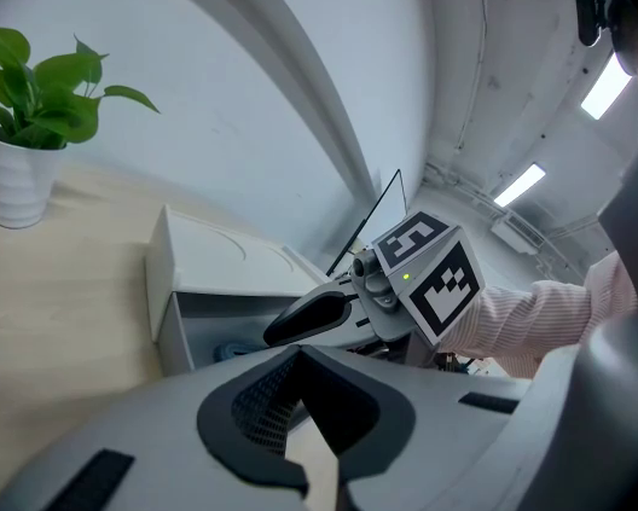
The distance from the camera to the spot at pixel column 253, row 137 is 70 cm.
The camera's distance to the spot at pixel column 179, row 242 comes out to 15 cm.
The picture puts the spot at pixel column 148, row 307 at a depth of 14 cm.
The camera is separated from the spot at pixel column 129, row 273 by 15 cm.
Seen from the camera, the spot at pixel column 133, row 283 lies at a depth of 15 cm.
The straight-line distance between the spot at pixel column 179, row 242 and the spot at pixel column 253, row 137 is 77 cm.
